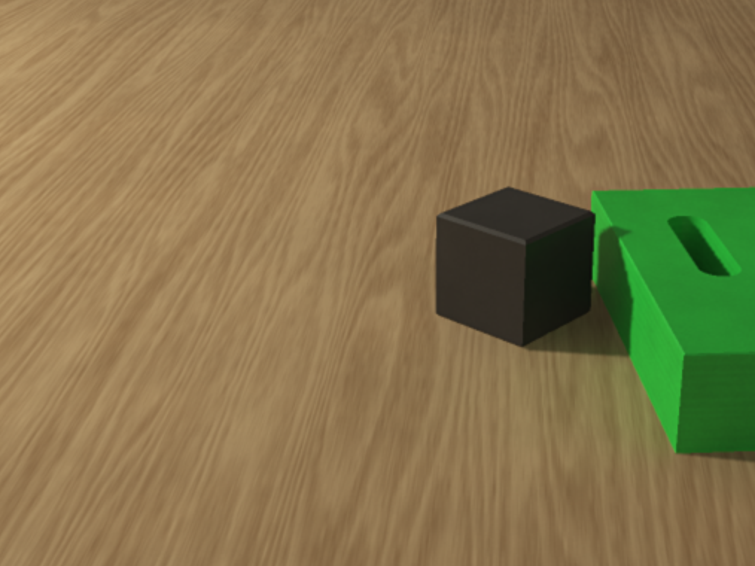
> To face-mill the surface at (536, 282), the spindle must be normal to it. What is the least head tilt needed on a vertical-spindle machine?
90°
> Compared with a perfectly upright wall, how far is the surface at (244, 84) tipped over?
90°
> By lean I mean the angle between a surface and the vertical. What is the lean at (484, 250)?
0°
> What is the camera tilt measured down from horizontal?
24°
